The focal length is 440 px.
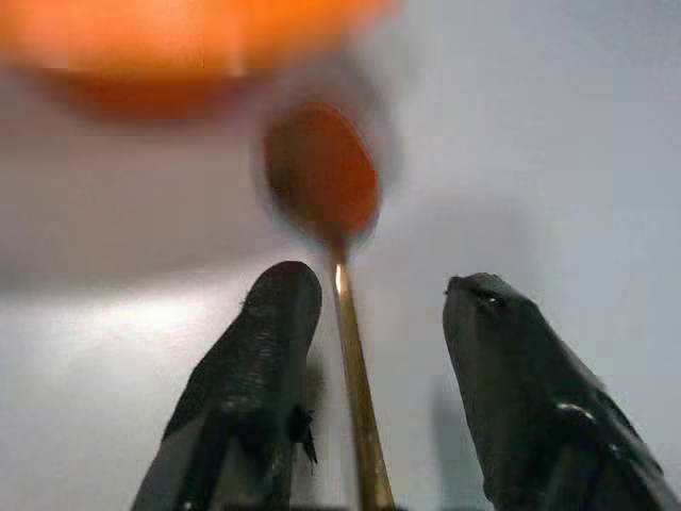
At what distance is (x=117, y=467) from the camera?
11.2 centimetres

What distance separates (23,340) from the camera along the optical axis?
12.5 centimetres

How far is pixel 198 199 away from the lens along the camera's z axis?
0.159 metres

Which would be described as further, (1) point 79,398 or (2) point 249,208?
(2) point 249,208

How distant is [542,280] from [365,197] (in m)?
0.079

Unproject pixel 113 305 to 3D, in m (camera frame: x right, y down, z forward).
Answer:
(-0.073, 0.016, 0.136)

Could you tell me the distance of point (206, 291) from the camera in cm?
14.3

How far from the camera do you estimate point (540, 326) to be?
0.244 ft

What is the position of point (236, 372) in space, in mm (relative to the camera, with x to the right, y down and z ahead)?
(-16, 17, 63)

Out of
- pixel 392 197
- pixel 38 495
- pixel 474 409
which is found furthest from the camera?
pixel 392 197

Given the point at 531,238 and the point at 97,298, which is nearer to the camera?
the point at 97,298

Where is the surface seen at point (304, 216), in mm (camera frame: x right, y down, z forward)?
(-14, -14, 156)

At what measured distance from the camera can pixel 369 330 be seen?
0.461 feet

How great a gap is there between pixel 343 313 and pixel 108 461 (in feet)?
0.251

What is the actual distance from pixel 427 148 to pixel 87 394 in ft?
0.540

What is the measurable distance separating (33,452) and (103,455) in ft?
0.056

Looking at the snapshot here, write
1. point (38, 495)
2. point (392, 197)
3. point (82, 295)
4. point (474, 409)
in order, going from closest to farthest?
point (474, 409)
point (38, 495)
point (82, 295)
point (392, 197)

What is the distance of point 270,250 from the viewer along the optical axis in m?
0.150

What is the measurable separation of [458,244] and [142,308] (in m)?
0.118

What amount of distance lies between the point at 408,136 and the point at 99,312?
5.79 inches

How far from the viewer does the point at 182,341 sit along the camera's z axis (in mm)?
134

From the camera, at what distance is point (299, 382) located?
0.074m

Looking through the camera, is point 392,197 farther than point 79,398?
Yes
